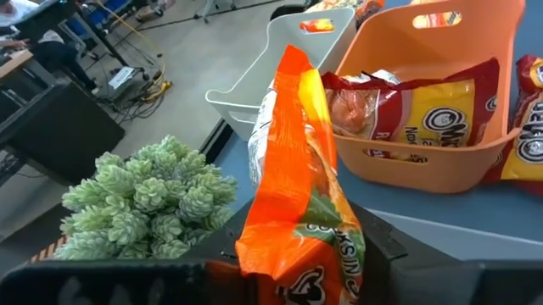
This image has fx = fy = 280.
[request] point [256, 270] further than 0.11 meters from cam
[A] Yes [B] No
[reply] [B] No
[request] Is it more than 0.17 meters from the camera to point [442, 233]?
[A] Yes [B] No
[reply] [A] Yes
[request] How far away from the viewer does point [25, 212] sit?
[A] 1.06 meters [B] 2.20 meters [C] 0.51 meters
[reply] [B] 2.20 meters
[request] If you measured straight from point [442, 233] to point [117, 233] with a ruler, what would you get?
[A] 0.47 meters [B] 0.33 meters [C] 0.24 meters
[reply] [C] 0.24 meters
